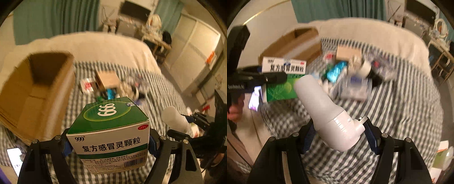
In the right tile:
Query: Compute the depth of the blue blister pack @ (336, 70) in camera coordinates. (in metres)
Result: 0.277
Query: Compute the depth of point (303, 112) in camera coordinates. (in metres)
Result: 0.237
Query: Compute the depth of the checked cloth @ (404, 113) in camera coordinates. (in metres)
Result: 0.197
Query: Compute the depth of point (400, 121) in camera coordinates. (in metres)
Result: 0.188
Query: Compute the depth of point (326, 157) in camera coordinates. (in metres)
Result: 0.181
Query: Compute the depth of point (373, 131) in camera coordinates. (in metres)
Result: 0.082
